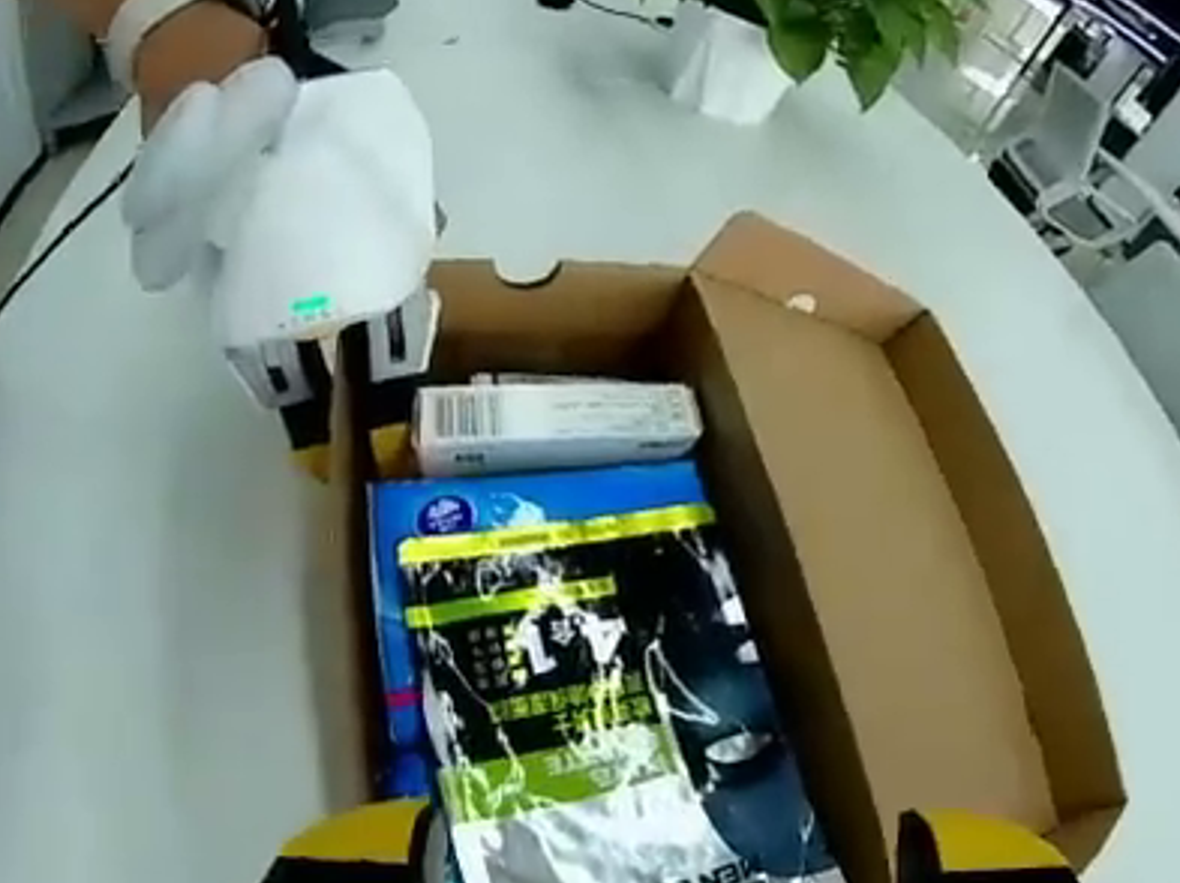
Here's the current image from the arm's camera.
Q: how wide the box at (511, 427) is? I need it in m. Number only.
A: 0.036
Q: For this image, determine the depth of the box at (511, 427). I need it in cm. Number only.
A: 24.4
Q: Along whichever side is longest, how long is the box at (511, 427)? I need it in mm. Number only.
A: 118
